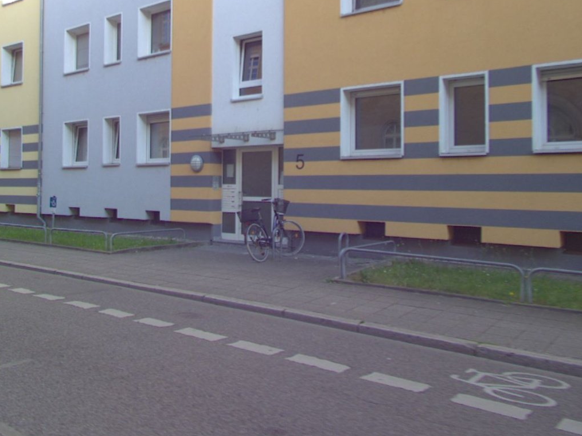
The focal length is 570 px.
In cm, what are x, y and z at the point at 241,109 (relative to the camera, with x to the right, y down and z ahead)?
(-111, -238, 1270)

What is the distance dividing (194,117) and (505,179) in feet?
22.9

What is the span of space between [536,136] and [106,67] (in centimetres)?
1096

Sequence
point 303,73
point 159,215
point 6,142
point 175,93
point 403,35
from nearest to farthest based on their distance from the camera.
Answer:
point 403,35 → point 303,73 → point 175,93 → point 159,215 → point 6,142

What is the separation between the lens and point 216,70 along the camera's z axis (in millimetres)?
13035

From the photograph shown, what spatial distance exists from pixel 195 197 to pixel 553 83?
301 inches

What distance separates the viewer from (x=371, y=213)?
11.1 meters

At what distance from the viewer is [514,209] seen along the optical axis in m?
9.76

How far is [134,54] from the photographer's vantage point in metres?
14.5

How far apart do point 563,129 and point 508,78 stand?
1.14m

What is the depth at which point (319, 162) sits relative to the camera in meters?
11.6

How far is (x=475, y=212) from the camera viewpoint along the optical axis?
10.1m

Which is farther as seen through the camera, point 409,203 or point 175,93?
point 175,93

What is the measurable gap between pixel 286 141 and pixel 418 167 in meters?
2.83

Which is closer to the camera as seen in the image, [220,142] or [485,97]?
[485,97]

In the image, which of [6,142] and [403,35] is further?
[6,142]

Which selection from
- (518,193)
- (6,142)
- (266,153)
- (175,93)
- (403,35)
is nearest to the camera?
(518,193)

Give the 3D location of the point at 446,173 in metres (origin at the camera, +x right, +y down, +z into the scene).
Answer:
(2.64, -0.77, 10.30)

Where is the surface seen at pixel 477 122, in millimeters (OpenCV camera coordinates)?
(3180, -1619, 10330)

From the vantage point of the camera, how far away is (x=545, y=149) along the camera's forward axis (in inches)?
372

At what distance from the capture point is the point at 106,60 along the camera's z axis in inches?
601

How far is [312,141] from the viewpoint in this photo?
1168 cm

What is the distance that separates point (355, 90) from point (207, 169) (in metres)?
3.92
